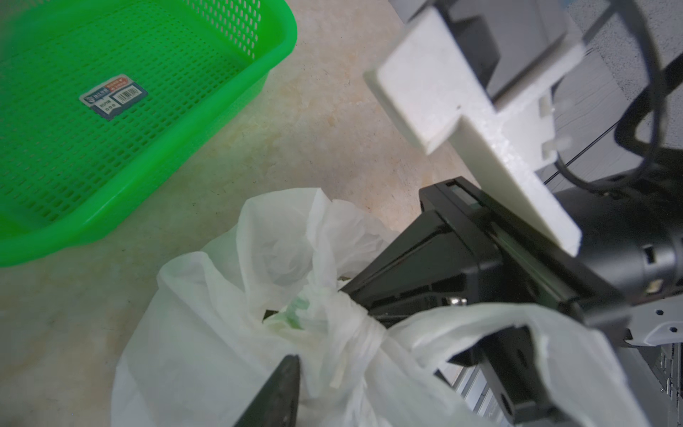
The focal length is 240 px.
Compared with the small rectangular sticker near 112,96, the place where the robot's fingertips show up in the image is lower.
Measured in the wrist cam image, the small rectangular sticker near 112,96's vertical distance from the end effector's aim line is 88 mm up.
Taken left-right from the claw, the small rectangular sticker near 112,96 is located 268 mm to the left.
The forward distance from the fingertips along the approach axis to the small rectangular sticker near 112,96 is 241 mm.
